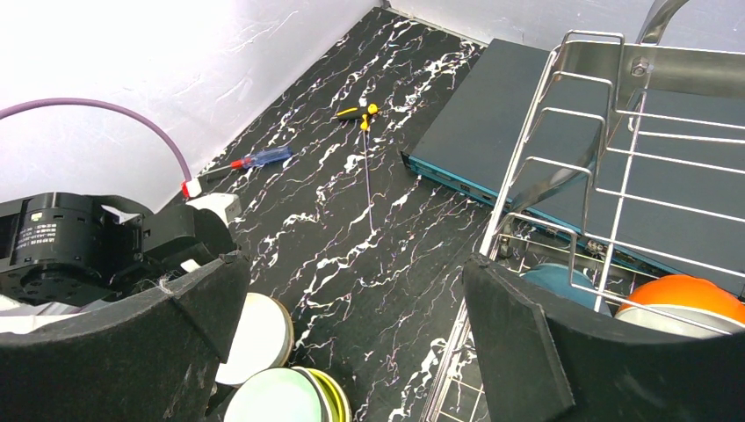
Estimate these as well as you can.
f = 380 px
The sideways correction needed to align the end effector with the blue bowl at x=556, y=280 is 0.19 m right.
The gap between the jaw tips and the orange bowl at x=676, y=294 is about 0.37 m.
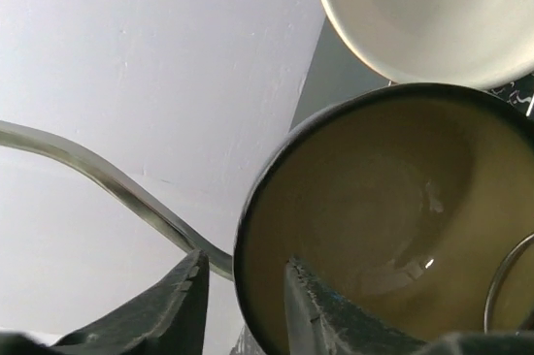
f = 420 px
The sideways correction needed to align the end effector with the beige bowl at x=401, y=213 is 0.06 m right.
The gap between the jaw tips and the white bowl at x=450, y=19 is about 0.15 m.
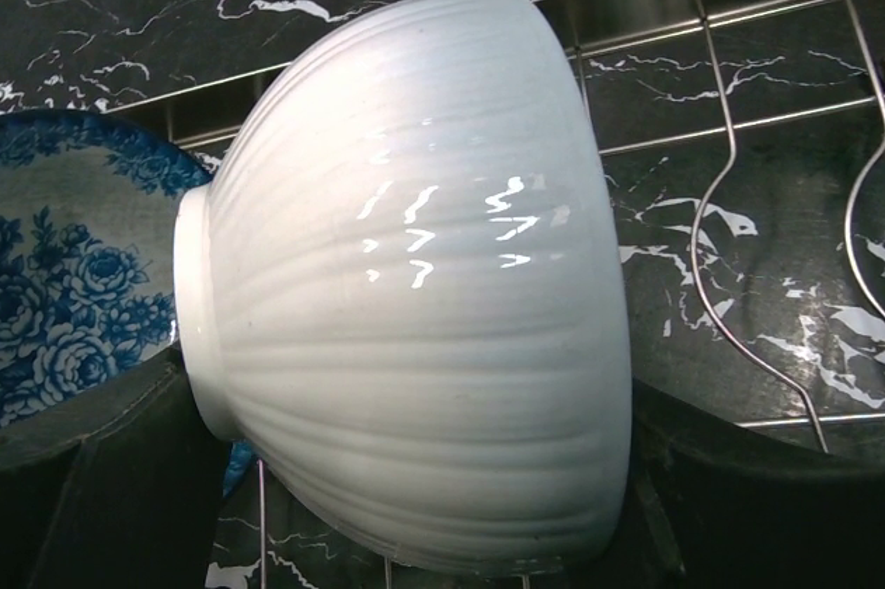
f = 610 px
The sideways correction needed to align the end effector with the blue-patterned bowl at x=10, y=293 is 0.11 m left.
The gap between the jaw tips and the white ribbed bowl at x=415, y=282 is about 0.08 m.
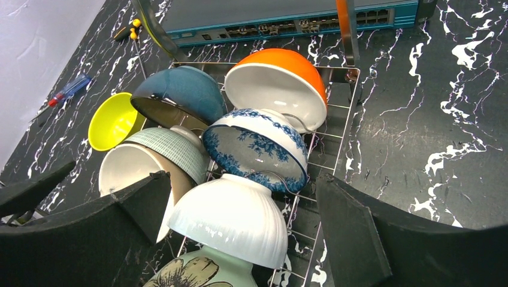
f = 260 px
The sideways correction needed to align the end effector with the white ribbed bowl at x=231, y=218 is 0.01 m left.
